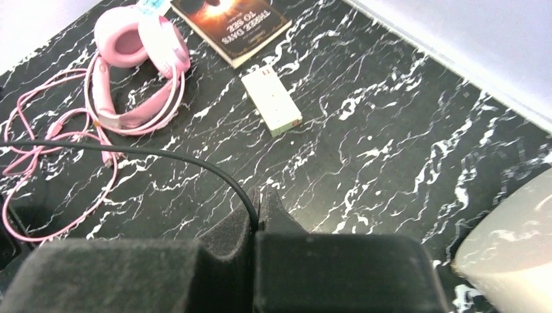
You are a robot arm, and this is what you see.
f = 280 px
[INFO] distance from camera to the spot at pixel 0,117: 539mm
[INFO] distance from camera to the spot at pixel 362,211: 423mm
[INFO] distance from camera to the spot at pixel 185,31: 564mm
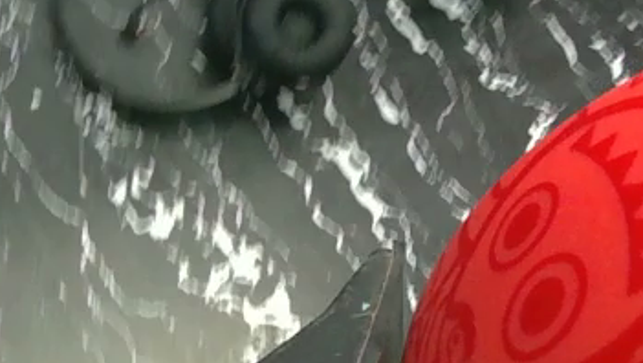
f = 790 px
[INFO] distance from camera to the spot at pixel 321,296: 489mm
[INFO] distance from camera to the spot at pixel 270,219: 503mm
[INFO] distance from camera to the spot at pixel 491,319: 70mm
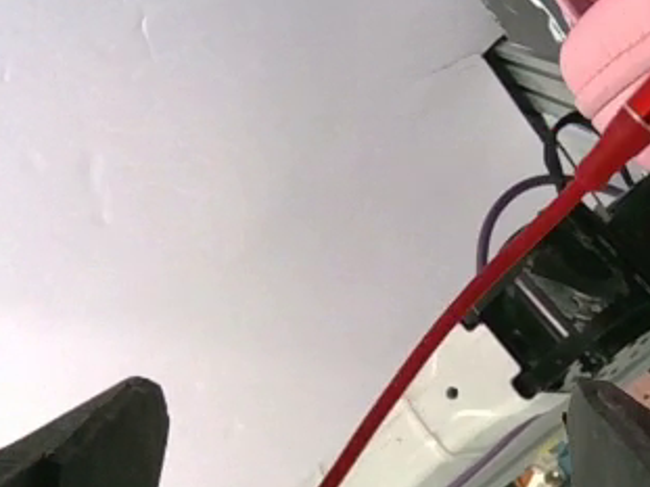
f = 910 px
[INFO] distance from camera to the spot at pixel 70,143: 714mm
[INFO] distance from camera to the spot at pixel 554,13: 544mm
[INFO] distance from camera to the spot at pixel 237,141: 737mm
